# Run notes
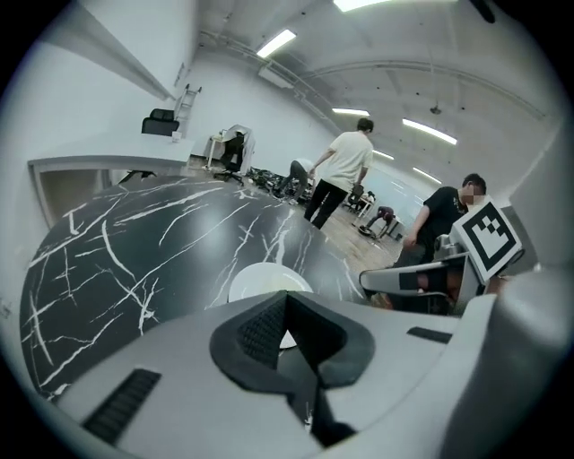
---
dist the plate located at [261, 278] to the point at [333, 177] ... 1.6 m
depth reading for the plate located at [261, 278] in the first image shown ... 0.2 m
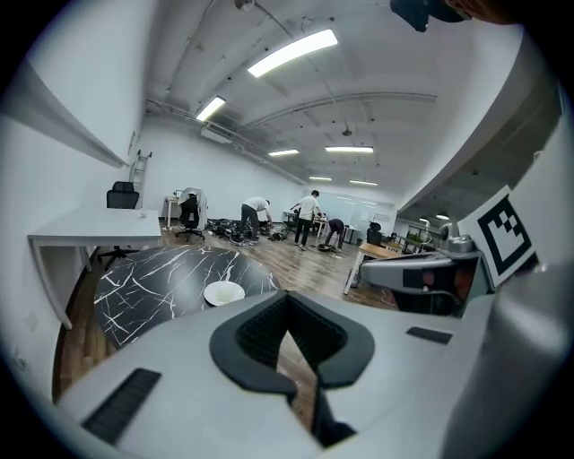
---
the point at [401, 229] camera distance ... 4.9 m
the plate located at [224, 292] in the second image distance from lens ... 0.5 m
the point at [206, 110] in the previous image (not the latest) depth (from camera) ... 2.5 m
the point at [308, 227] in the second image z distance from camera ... 3.8 m
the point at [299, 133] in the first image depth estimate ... 4.2 m
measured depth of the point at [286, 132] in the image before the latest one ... 4.0 m
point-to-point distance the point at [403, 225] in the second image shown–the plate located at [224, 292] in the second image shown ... 7.0 m
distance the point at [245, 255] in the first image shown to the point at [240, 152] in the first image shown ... 2.4 m
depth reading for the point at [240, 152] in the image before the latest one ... 2.1 m
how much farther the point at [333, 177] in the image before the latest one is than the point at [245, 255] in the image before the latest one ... 1.2 m
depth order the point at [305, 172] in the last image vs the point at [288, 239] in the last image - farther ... The point at [305, 172] in the last image
